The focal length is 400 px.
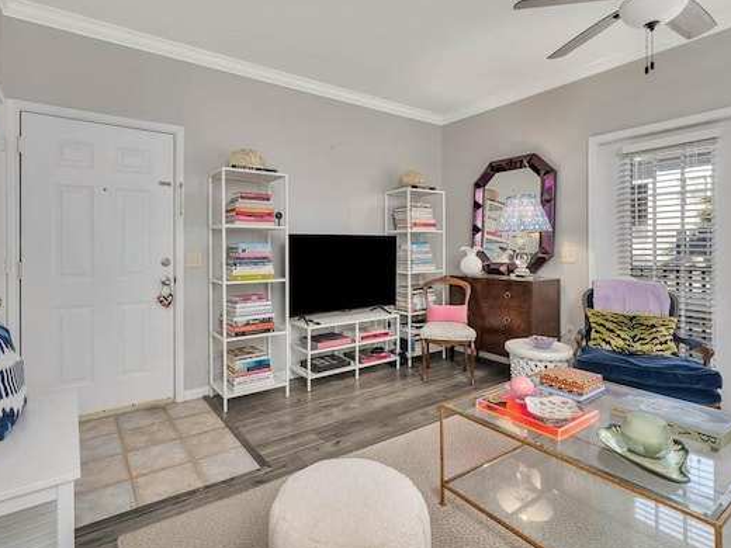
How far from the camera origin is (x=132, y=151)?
279 centimetres

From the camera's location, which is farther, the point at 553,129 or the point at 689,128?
the point at 553,129

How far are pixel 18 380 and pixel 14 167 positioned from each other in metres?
1.52

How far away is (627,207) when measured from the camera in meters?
3.40

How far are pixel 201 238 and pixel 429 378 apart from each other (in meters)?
2.27

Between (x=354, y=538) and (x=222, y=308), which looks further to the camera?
(x=222, y=308)

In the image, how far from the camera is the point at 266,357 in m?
3.06

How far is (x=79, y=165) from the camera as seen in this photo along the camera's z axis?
260 cm

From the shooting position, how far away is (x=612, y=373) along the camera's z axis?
8.84 ft

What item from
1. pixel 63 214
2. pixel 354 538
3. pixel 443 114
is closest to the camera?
pixel 354 538

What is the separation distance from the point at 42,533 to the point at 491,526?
173cm

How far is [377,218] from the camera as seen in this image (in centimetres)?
414

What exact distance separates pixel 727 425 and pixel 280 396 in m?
2.59

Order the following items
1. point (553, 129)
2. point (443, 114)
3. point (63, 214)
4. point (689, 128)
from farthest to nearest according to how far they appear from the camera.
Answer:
point (443, 114) > point (553, 129) > point (689, 128) > point (63, 214)

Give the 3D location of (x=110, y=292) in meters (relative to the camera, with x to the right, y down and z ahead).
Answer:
(-1.80, 0.13, 2.74)

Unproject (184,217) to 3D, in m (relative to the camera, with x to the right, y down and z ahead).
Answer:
(-1.37, -0.43, 2.97)

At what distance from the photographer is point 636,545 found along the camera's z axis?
162cm

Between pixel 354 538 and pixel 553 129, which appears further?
pixel 553 129

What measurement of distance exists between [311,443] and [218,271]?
1.53 meters

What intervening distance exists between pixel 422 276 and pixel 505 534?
299cm

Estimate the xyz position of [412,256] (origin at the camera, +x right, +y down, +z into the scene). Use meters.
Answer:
(0.46, -0.18, 4.07)

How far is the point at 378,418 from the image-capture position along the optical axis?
9.12 feet

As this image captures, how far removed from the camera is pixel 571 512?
1.82 metres
